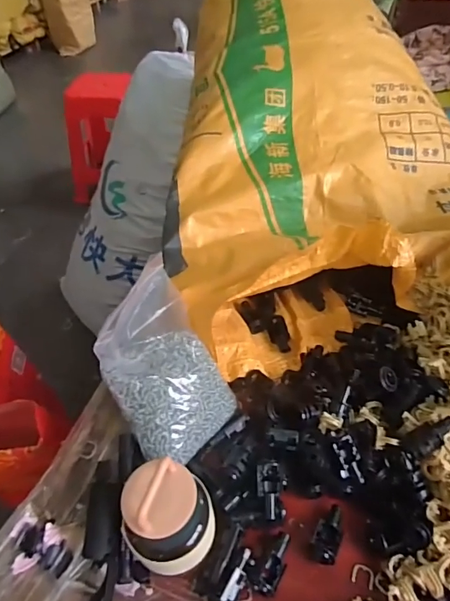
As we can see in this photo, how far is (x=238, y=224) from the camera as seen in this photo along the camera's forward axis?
25.22 inches

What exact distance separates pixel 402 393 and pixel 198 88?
0.599 metres

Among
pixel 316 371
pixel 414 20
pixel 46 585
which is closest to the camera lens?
pixel 46 585

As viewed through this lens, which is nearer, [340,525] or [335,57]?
[340,525]

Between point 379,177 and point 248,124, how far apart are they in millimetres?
213

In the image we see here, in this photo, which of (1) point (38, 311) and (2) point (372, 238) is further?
(1) point (38, 311)

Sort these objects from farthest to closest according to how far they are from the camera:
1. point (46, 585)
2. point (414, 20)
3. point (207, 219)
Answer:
1. point (414, 20)
2. point (207, 219)
3. point (46, 585)

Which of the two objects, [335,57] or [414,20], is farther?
[414,20]

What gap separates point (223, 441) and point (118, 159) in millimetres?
859

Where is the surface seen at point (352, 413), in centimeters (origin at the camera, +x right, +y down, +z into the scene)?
(14.1, 12.5, 48.8)

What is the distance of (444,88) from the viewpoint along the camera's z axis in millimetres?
1071

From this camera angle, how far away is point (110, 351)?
1.447 ft

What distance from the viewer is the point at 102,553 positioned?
1.295 ft

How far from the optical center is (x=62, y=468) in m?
0.455

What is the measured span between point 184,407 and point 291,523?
0.520 feet

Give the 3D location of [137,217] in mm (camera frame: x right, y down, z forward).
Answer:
(-228, -216, 1139)

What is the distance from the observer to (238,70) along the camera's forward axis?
709 millimetres

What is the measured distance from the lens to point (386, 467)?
0.441 meters

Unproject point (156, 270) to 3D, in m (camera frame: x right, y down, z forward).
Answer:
(-0.082, -0.036, 0.524)

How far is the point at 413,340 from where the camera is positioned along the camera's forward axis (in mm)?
548

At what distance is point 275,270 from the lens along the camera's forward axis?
51.9cm

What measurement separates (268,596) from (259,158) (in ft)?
1.797

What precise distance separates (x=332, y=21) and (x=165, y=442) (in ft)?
2.272
